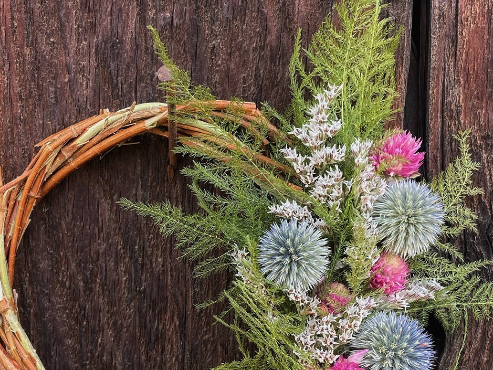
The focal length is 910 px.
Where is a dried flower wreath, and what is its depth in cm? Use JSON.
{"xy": [287, 273], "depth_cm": 41.1}
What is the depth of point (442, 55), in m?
0.483
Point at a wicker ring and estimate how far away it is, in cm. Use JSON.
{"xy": [4, 299], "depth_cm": 45.2}
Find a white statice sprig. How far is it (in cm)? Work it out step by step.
Location: (320, 152)
Opposite edges: (318, 94), (324, 206)
Size in the image = √((324 - 318)² + (206 - 94)²) = 112 px
Physical size ≈ 5.1 cm
Depth = focal length · physical size / size in the image = 910 · 5.1 / 112 = 41.4 cm
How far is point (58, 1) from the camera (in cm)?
47.9
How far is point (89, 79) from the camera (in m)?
0.482
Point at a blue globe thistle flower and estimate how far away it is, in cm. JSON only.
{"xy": [394, 353], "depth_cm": 41.4}
